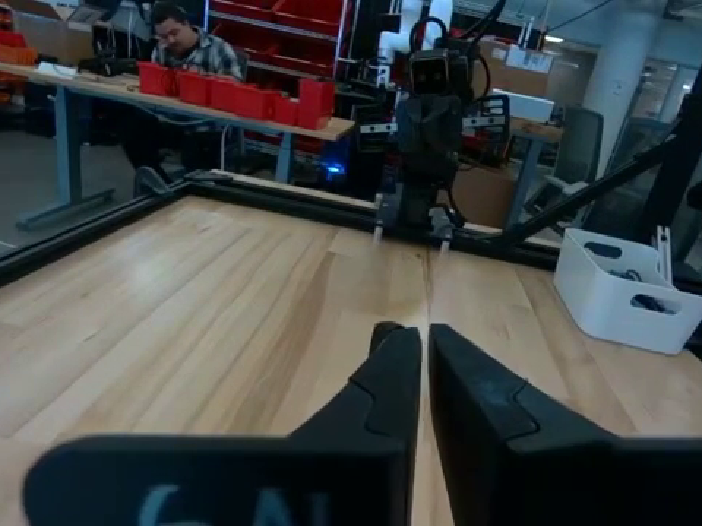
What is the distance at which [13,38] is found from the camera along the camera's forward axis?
2444mm

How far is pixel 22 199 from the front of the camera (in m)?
2.892

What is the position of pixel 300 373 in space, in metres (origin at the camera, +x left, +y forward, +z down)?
(0.041, 0.395, 0.091)

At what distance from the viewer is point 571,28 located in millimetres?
4261

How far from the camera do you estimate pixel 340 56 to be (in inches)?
140.59

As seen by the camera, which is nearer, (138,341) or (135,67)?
(138,341)

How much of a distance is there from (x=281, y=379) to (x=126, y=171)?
3596mm

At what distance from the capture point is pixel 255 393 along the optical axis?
36.3 cm

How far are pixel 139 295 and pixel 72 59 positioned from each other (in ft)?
8.967

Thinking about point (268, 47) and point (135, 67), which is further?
point (268, 47)

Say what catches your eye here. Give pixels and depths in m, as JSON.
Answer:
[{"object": "tray", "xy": [632, 292], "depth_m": 0.517}]

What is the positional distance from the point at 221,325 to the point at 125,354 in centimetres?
8.7

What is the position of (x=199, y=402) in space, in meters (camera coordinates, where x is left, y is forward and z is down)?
(0.107, 0.346, 0.100)

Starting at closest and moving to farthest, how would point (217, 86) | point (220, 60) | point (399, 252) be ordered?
1. point (399, 252)
2. point (217, 86)
3. point (220, 60)

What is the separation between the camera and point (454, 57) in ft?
1.859

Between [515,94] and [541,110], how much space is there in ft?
0.487

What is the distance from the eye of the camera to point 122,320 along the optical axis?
16.78 inches

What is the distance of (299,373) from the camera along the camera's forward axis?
1.296ft
